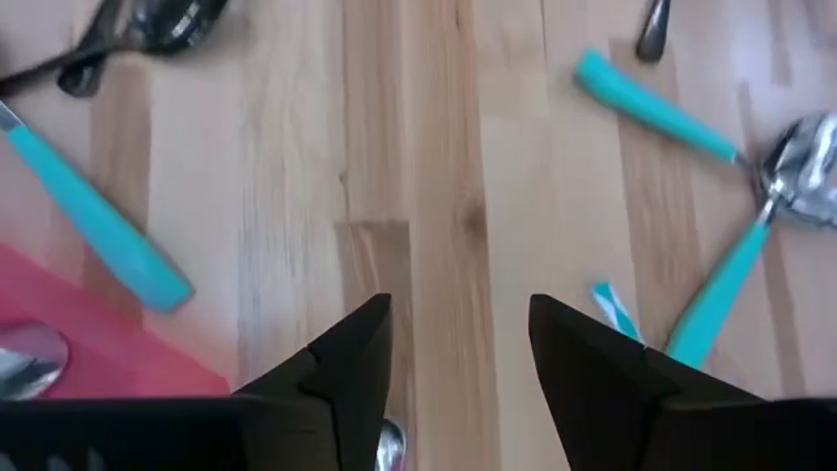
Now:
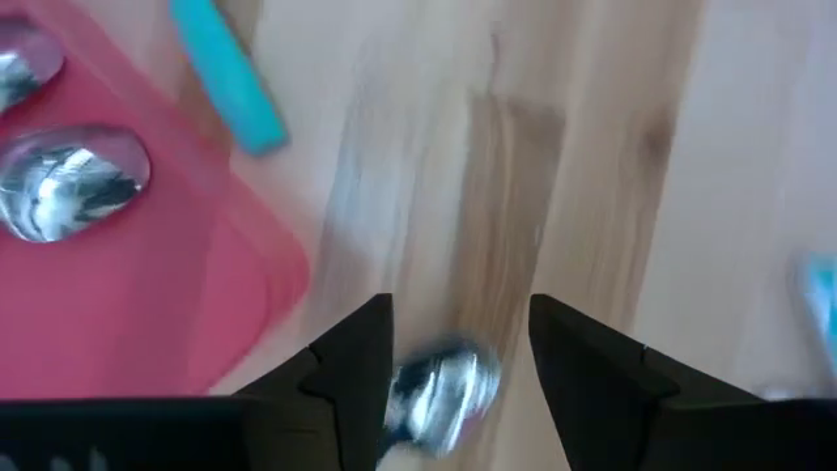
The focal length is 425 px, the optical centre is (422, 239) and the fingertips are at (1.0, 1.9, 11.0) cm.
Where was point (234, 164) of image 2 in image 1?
[148, 323]
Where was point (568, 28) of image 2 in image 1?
[391, 157]
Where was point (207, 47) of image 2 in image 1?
[102, 230]
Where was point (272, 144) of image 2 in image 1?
[182, 300]
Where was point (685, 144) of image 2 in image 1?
[496, 216]
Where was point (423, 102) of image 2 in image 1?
[298, 238]
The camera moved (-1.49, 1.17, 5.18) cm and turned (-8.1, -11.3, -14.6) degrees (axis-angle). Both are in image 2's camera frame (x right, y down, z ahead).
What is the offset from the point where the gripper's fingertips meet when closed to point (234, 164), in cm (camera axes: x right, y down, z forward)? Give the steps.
Match in image 1: (148, 323)
Lens distortion: small
Corrected for the turn = (148, 323) rotated by (8.1, 11.3, 14.6) degrees = (252, 203)
Parallax in y = 203 − 164 = 39 px
Pixels from centre = 203 − 239 = -36 px
Depth = (focal length × move down − pixels from centre × move ahead) ÷ parallax = (425 × 1.17 − (-36) × 5.18) ÷ 39 = (497.25 − (-186.48)) ÷ 39 = 683.73 ÷ 39 = 17.5 cm
Right of the camera = (x − centre x) × depth ÷ focal length = (234 − 422) × 17.5 ÷ 425 = -7.7 cm
Down from the camera = (y − centre y) × depth ÷ focal length = (164 − 239) × 17.5 ÷ 425 = -3.1 cm
Offset = (right, down, depth) − fingertips = (-7.7, -3.1, 17.5) − (1.0, 1.9, 11.0) = (-8.7, -5.0, 6.5) cm
Between the fingers? no
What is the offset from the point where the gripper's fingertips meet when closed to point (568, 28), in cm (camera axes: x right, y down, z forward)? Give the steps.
Match in image 1: (391, 157)
Lens distortion: small
Corrected for the turn = (391, 157) rotated by (8.1, 11.3, 14.6) degrees = (506, 97)
Parallax in y = 97 − 28 = 69 px
Pixels from centre = 97 − 239 = -142 px
Depth = (focal length × move down − pixels from centre × move ahead) ÷ parallax = (425 × 1.17 − (-142) × 5.18) ÷ 69 = (497.25 − (-735.56)) ÷ 69 = 1232.81 ÷ 69 = 17.9 cm
Right of the camera = (x − centre x) × depth ÷ focal length = (568 − 422) × 17.9 ÷ 425 = 6.1 cm
Down from the camera = (y − centre y) × depth ÷ focal length = (28 − 239) × 17.9 ÷ 425 = -8.9 cm
Offset = (right, down, depth) − fingertips = (6.1, -8.9, 17.9) − (1.0, 1.9, 11.0) = (5.1, -10.8, 6.9) cm
Between the fingers? no
